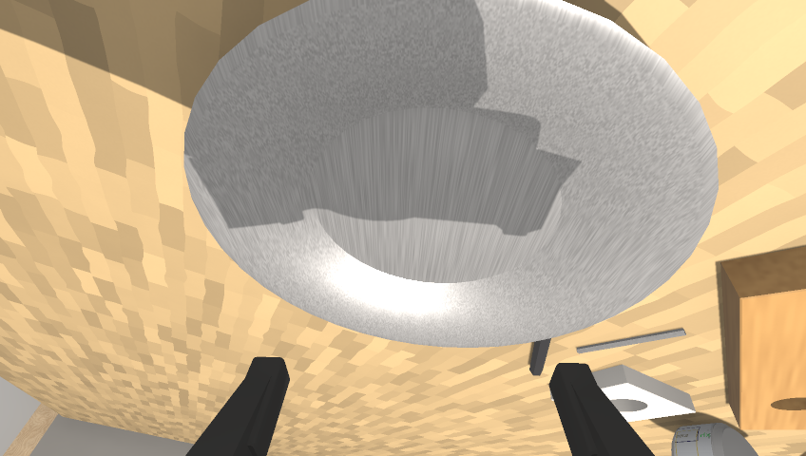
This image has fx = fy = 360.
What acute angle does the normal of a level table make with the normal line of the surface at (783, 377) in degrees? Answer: 0
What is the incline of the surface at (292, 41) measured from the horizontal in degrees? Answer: 27
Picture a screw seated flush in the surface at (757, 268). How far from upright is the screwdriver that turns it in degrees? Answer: 90
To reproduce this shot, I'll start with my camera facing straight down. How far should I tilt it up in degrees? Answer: 50
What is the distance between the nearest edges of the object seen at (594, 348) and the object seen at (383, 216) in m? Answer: 0.063
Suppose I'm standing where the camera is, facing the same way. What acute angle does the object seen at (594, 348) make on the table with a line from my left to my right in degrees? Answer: 44
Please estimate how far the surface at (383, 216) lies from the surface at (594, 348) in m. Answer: 0.158
